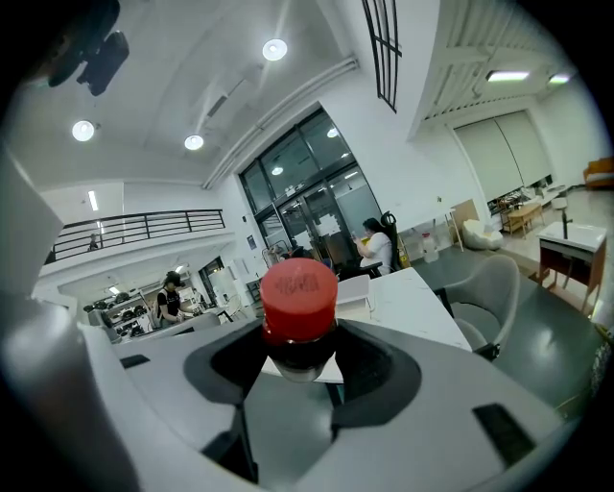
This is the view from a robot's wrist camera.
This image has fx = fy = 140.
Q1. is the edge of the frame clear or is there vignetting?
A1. Heavy dark vignetting at the corners.

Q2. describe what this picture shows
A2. A fisheye wrist view of a gripper holding a bottle by its cap in a bright, white-walled room with tables, chairs and a couple of people in the background.

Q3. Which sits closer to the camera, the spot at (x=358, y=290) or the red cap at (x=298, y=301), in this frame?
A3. the red cap

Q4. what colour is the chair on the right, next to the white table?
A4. The chair is grey.

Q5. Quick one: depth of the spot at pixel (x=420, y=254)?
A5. around 2.40 m

